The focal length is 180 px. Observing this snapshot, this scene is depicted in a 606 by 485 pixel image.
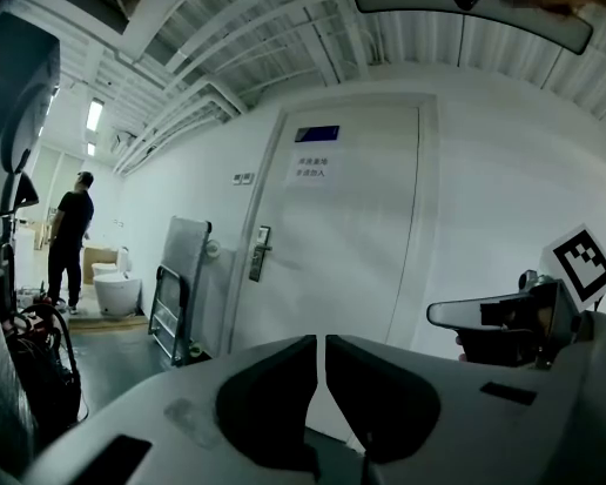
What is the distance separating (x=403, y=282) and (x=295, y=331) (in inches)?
23.20

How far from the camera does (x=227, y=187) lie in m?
1.337

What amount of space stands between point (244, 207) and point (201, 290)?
2.428ft

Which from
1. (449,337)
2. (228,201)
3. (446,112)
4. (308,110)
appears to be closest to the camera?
(449,337)

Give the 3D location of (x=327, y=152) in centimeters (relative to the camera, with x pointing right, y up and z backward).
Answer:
(13.4, 52.6, -96.5)

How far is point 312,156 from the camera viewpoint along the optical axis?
1000mm

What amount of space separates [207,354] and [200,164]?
174.8cm

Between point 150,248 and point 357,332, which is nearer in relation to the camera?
point 357,332

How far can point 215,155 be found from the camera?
1.527m

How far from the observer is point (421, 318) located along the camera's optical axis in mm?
631

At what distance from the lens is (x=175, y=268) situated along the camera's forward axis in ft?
3.822

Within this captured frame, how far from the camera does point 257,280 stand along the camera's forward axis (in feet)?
3.325

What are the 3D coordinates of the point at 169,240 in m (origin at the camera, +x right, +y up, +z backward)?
(-1.099, 0.027, -1.294)

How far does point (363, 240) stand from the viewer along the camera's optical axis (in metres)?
0.805

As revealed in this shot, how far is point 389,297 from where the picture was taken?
713mm

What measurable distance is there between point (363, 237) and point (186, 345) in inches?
52.16

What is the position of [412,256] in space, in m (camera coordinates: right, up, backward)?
(0.482, -0.060, -0.697)

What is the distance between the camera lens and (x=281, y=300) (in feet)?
3.056

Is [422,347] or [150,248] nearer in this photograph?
[422,347]

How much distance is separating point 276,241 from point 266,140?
81.5 cm

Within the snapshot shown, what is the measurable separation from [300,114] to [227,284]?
129.4 centimetres

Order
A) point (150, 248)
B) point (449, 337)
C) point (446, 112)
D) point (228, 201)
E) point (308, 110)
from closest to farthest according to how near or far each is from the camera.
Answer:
point (449, 337) < point (446, 112) < point (308, 110) < point (228, 201) < point (150, 248)

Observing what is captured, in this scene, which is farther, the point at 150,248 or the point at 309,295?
the point at 150,248
